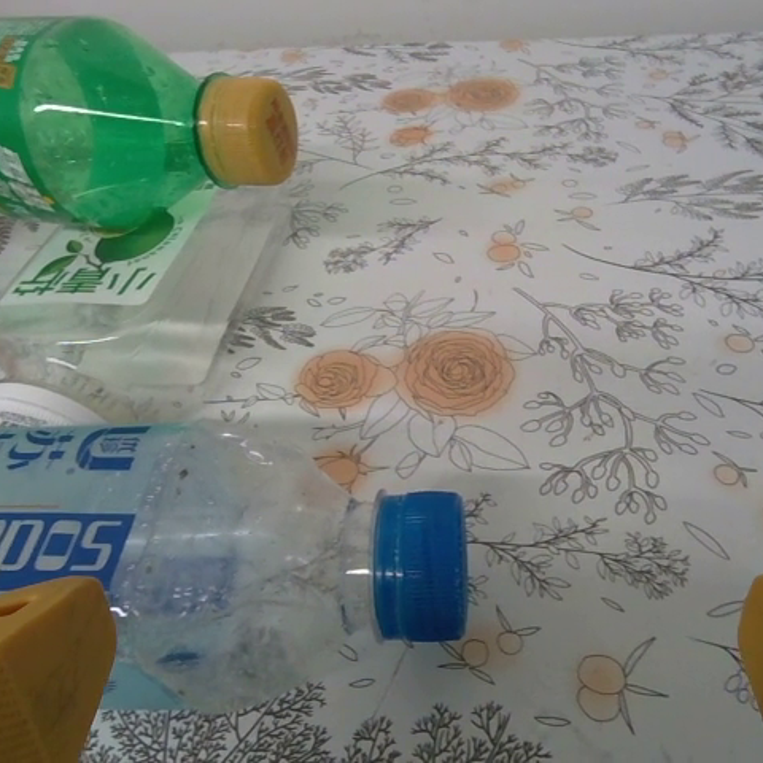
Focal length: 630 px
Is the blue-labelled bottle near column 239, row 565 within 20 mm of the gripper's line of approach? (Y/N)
N
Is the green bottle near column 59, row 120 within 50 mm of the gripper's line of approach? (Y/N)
N
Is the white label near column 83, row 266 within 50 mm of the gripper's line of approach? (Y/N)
N
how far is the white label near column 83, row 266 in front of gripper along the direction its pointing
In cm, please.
Around 12.9 cm forward.
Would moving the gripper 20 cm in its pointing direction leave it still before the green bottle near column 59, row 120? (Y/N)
N
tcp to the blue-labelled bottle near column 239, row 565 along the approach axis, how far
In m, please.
Around 0.024 m to go.
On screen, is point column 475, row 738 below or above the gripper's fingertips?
In the frame, point column 475, row 738 is below the gripper's fingertips.
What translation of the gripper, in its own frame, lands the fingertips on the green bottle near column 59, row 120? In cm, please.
You'd move 10.2 cm left, 6.1 cm up and 11.8 cm forward.
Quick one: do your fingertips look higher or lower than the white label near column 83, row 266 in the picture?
In the picture, the fingertips appear lower than the white label near column 83, row 266.
